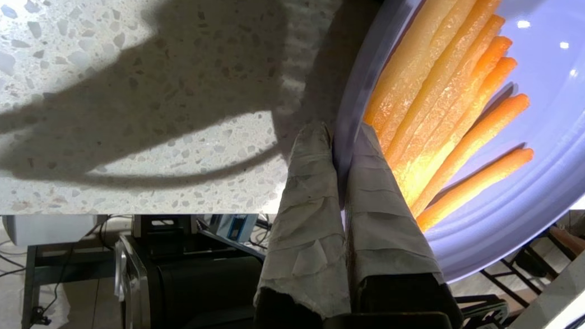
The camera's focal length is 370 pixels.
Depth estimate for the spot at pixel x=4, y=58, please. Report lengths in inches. Roughly 4.0 in from the viewpoint.
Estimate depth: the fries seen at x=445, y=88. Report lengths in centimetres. 15.4 cm or so.
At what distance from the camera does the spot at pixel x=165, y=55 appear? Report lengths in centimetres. 11.7 cm, roughly.
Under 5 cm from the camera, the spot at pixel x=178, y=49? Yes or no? no
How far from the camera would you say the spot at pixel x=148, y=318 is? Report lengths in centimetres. Estimated at 37.2 cm.
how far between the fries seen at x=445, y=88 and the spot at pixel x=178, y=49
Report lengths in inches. Looks like 4.3 in.
